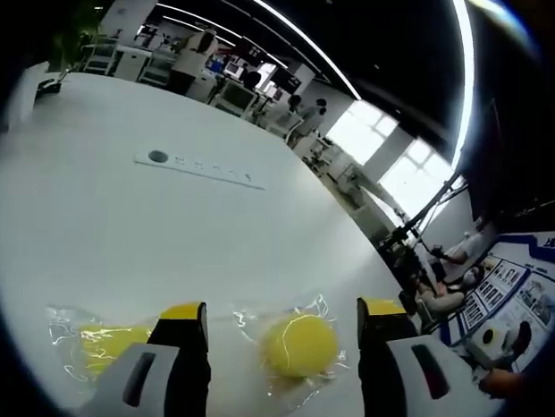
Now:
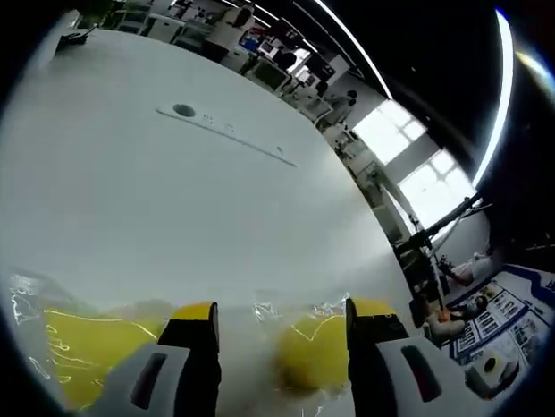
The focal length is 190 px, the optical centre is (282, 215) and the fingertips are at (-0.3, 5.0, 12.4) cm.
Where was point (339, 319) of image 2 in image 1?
[312, 319]
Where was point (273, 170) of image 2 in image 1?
[244, 198]
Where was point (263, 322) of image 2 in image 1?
[243, 328]
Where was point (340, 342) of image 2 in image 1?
[315, 336]
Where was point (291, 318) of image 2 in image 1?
[271, 320]
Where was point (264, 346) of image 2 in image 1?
[249, 347]
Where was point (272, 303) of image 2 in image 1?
[250, 311]
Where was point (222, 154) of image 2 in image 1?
[196, 192]
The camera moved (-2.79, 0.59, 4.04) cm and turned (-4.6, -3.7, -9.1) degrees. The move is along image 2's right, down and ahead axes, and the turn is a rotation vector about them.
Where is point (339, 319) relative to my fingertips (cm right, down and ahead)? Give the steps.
Same point in image 1: (312, 319)
Lens distortion: too large to triangulate
Depth ~ 15.9 cm
Right of the camera ~ 5.6 cm
Down from the camera ~ 10.2 cm
From the fingertips = (right, down, depth) - fingertips = (5.6, 10.2, 15.9) - (-0.3, 5.0, 12.4) = (5.9, 5.2, 3.5) cm
Between the fingers? no
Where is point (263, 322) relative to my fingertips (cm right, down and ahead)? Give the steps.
Same point in image 1: (243, 328)
Lens distortion: too large to triangulate
Depth ~ 14.8 cm
Right of the camera ~ -1.7 cm
Down from the camera ~ 9.5 cm
From the fingertips = (right, down, depth) - fingertips = (-1.7, 9.5, 14.8) - (-0.3, 5.0, 12.4) = (-1.4, 4.5, 2.4) cm
Between the fingers? no
